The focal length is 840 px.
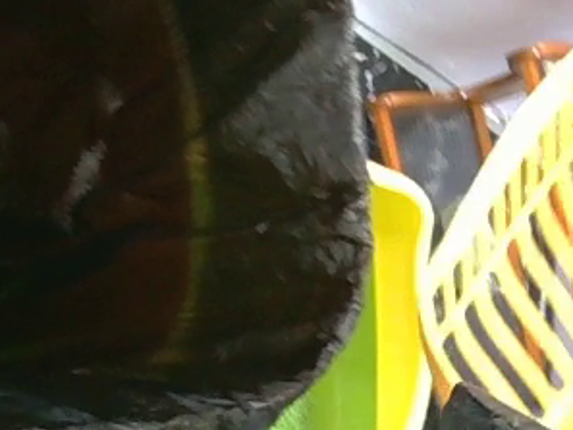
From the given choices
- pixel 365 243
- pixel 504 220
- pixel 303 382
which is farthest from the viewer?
pixel 365 243

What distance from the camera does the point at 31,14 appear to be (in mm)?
421

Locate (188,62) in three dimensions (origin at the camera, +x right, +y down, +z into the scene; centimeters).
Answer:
(-4.7, -7.1, 39.6)

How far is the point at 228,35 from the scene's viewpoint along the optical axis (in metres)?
0.379

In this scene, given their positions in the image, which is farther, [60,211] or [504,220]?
[60,211]

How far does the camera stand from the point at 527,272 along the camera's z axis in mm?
234

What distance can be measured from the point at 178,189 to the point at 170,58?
7.0 centimetres

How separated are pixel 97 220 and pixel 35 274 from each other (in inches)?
2.01

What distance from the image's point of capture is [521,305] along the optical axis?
0.759 ft

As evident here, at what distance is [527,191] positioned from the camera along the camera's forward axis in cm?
22.9

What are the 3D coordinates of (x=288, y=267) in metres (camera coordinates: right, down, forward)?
(0.000, 0.021, 0.333)

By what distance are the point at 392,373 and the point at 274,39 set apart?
347 mm

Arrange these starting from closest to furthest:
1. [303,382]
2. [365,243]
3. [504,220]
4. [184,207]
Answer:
1. [504,220]
2. [303,382]
3. [365,243]
4. [184,207]

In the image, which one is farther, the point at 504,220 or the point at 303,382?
the point at 303,382

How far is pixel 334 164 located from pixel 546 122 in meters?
0.118

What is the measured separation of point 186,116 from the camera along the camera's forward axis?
0.388m

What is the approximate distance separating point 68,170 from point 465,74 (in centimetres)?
60.9

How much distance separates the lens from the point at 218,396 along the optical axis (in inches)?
10.65

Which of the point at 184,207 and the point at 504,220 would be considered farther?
the point at 184,207

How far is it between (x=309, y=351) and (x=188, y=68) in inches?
6.35

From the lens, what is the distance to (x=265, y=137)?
34.6 centimetres

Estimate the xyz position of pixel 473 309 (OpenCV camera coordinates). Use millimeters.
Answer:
(50, 26, 226)

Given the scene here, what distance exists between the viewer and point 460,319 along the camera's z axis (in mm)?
221
